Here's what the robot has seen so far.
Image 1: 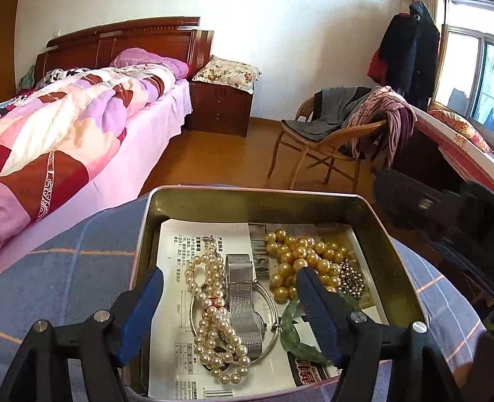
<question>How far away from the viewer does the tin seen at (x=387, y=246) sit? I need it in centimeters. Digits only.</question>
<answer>17</answer>
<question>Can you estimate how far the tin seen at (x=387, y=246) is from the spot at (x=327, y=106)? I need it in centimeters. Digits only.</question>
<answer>128</answer>
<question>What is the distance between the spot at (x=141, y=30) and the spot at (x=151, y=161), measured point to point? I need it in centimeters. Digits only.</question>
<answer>154</answer>
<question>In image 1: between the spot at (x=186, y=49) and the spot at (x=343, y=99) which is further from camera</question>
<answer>spot at (x=186, y=49)</answer>
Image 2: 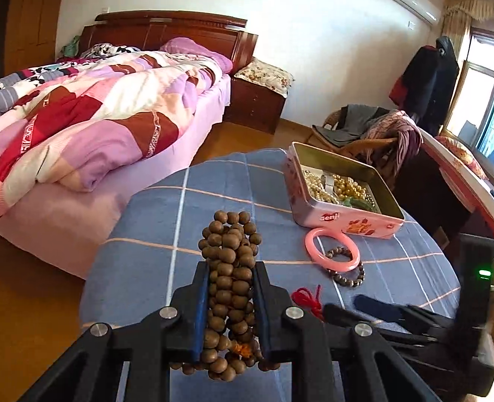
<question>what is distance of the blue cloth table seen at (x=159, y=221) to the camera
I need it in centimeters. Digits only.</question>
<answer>23</answer>
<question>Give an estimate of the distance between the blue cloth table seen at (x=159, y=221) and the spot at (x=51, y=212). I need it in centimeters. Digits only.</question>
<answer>43</answer>
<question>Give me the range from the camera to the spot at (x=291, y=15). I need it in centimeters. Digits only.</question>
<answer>176</answer>
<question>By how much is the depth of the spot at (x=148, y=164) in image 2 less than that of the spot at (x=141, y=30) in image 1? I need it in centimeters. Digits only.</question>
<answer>95</answer>
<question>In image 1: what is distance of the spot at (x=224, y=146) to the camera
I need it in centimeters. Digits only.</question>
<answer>180</answer>
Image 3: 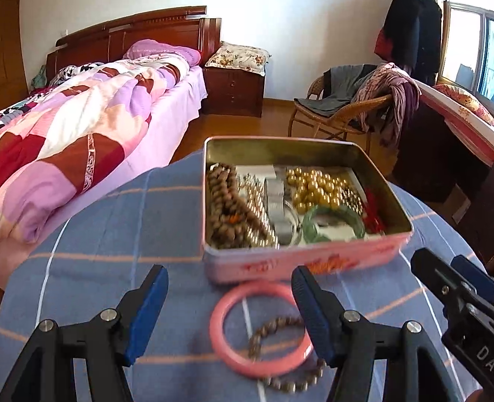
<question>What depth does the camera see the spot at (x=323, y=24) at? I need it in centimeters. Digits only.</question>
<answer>170</answer>
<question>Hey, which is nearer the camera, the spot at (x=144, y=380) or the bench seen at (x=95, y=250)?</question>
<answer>spot at (x=144, y=380)</answer>
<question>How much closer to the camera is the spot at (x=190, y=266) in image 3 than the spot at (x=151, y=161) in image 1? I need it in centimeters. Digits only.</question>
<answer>87</answer>
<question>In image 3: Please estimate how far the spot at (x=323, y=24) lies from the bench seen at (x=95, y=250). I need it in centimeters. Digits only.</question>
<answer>253</answer>
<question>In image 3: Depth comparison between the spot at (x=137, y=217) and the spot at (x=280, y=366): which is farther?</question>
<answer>spot at (x=137, y=217)</answer>
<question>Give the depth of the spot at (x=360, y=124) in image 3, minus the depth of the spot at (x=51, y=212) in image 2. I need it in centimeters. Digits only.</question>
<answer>62</answer>
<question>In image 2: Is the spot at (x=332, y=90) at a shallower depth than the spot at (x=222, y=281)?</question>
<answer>No</answer>
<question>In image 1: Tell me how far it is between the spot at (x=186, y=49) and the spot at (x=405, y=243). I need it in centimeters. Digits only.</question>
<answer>224</answer>
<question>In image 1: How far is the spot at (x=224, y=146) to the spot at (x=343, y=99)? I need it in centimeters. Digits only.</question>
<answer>98</answer>
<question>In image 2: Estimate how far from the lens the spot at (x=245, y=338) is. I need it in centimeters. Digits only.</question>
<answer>9</answer>
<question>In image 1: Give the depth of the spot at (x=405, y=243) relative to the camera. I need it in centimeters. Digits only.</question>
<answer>122</answer>
